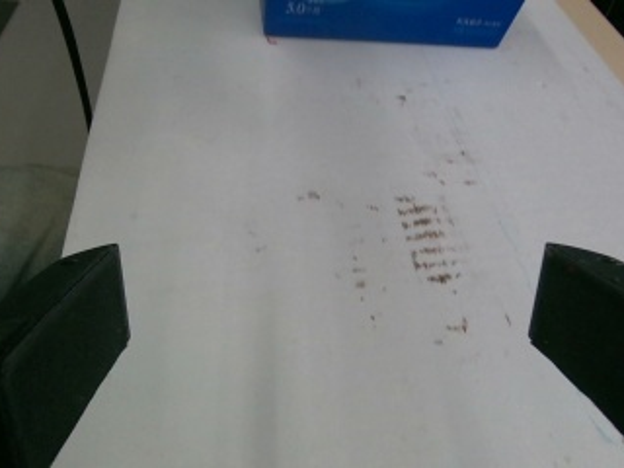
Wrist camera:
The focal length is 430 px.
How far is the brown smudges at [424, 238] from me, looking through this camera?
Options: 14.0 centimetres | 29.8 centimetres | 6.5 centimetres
29.8 centimetres
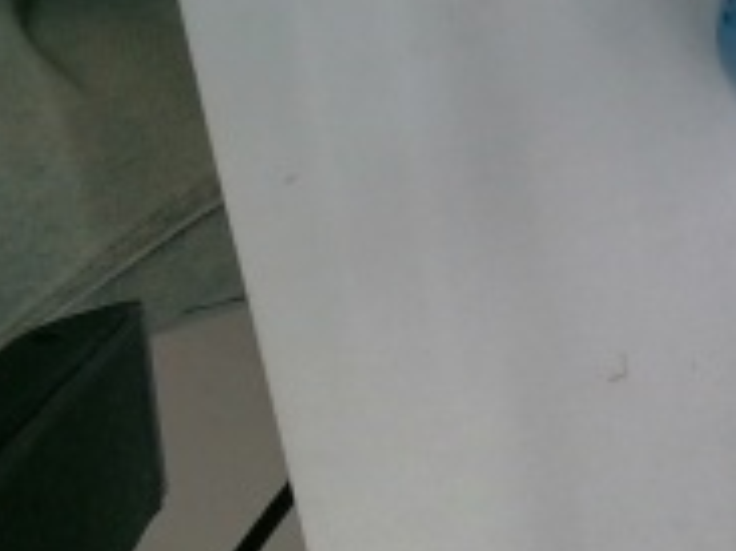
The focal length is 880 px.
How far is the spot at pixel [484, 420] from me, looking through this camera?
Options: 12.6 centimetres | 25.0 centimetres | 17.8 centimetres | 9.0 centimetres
25.0 centimetres
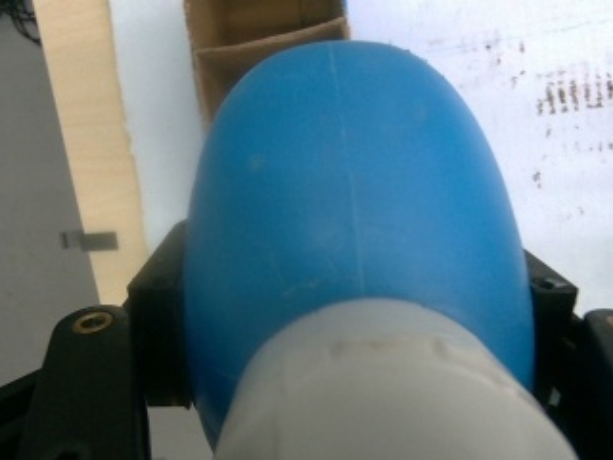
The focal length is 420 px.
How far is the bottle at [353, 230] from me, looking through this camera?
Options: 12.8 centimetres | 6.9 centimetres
6.9 centimetres
